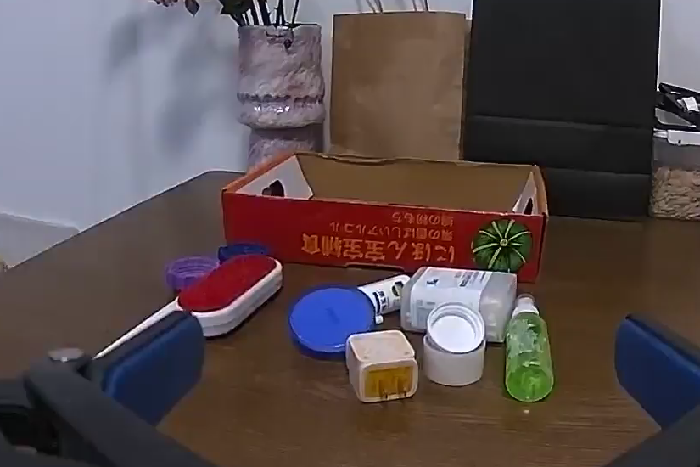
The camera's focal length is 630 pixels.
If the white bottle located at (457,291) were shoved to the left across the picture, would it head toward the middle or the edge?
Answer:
The middle.
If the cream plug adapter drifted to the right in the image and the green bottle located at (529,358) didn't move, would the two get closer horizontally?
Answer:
Yes.
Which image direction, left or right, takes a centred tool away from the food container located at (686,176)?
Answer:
Left.
